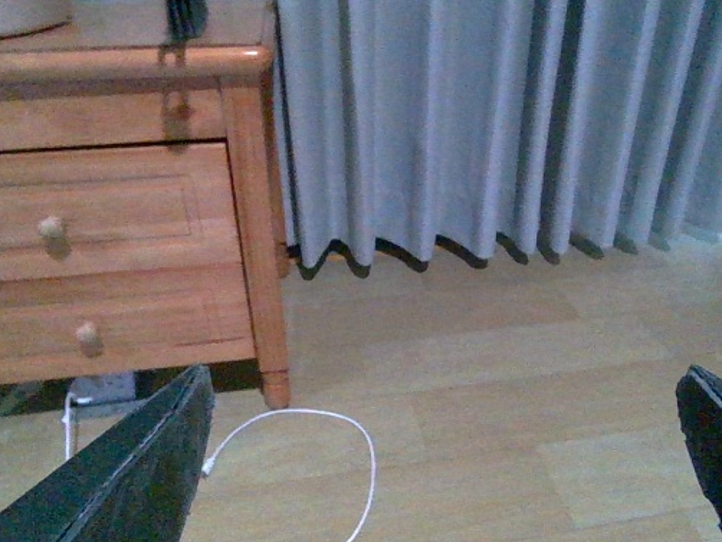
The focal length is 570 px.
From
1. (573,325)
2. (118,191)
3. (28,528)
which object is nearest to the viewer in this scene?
(28,528)

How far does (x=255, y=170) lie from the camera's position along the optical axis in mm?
625

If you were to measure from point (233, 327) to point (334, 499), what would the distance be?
25.0cm

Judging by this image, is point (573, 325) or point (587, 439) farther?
point (573, 325)

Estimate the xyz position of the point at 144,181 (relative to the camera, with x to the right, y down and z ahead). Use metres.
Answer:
(-0.233, -0.096, 0.628)

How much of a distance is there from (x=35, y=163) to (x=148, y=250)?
0.143 m

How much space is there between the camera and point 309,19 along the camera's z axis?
0.866 metres

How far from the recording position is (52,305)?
689mm

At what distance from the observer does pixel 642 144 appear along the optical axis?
3.230 ft

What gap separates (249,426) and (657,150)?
823 mm

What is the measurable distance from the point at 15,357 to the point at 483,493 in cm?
60.6

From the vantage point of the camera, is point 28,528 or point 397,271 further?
point 397,271

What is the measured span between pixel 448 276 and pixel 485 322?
153 mm

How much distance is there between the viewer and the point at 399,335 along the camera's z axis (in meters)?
1.002

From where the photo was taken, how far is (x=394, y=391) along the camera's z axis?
891 mm

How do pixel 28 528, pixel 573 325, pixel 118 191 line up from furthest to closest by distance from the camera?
pixel 573 325 > pixel 118 191 > pixel 28 528

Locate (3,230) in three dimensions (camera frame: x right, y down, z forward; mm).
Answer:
(-384, -44, 634)

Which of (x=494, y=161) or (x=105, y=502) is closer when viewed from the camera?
(x=105, y=502)

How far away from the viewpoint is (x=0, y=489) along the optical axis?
74.7 cm

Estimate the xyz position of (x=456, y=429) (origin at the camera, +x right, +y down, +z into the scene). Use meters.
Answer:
(0.138, 0.228, 0.823)

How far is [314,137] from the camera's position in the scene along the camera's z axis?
37.18 inches

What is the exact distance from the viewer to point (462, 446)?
795 mm

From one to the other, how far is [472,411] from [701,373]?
78.6 cm
